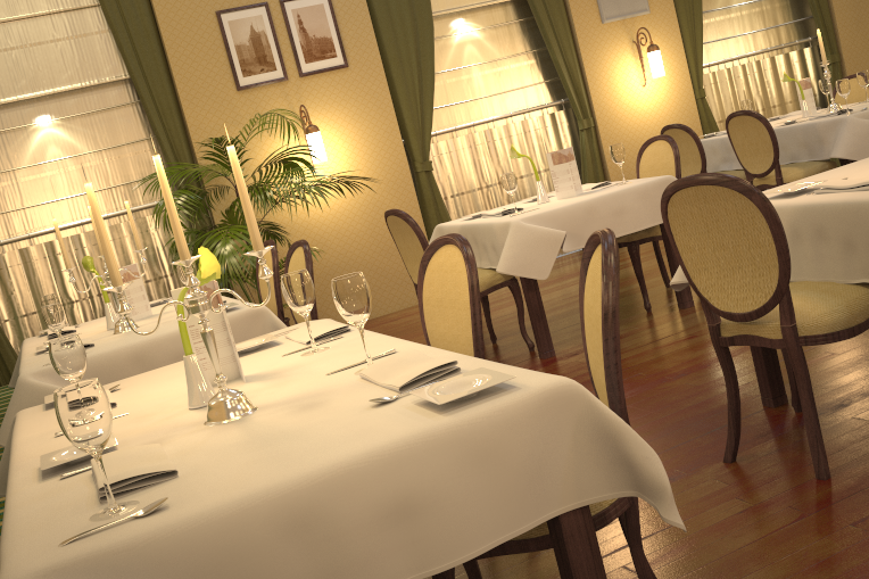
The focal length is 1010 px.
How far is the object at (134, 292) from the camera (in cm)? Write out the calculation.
Opposite edges: (130, 264), (143, 319)
Actual size: about 28.3 cm
Size in pixels = sqrt((143 - 130)^2 + (319 - 264)^2) = 57 px
Depth = focal length * actual size / size in pixels = 1010 * 28.3 / 57 = 501.5 cm
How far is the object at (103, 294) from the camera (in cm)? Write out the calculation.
Opposite edges: (85, 254), (115, 325)
Actual size: about 37.7 cm
Size in pixels = sqrt((115 - 85)^2 + (325 - 254)^2) = 77 px
Depth = focal length * actual size / size in pixels = 1010 * 37.7 / 77 = 494.5 cm
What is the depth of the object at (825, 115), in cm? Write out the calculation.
Opposite edges: (808, 116), (848, 116)
Actual size: about 27.2 cm
Size in pixels = 848 - 808 = 40 px
Depth = focal length * actual size / size in pixels = 1010 * 27.2 / 40 = 686.8 cm
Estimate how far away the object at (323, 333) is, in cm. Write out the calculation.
Opposite edges: (287, 339), (345, 323)
Actual size: about 18.5 cm
Size in pixels = sqrt((345 - 287)^2 + (339 - 323)^2) = 60 px
Depth = focal length * actual size / size in pixels = 1010 * 18.5 / 60 = 311.4 cm
